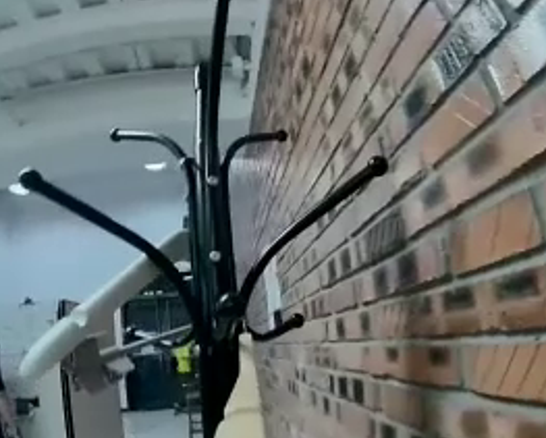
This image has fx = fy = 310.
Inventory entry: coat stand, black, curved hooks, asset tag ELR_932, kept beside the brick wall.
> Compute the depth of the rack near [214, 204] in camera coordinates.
Looks like 36.1 centimetres.
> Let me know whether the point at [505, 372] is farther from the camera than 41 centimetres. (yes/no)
no
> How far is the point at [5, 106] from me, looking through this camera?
The point at [5, 106] sits about 156.6 centimetres away.
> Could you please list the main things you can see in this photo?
A black coat stand, a pale hanger, a brick wall, ceiling lights and a person in bright yellow in the background.
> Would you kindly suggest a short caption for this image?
Black coat stand beside a brick wall
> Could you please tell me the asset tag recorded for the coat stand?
ELR_932
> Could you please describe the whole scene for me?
A black coat stand with curved, round-tipped arms rises in front of the camera, with a pale hanger on its left side. A wall of reddish-brown and dark-flecked bricks runs along the right. Behind the stand is an indoor space with a pale ceiling, lights and someone in bright yellow.
